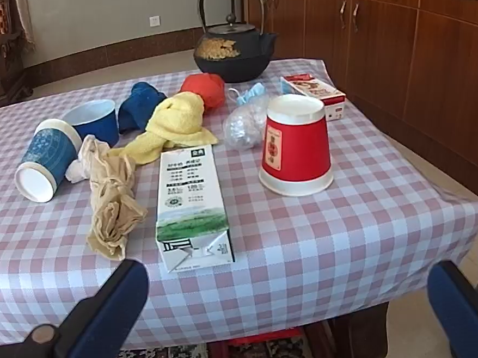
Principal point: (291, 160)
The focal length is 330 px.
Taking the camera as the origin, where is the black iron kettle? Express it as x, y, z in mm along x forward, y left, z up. 534, 83, 198
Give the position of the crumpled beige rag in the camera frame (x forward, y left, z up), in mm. 248, 143, -29
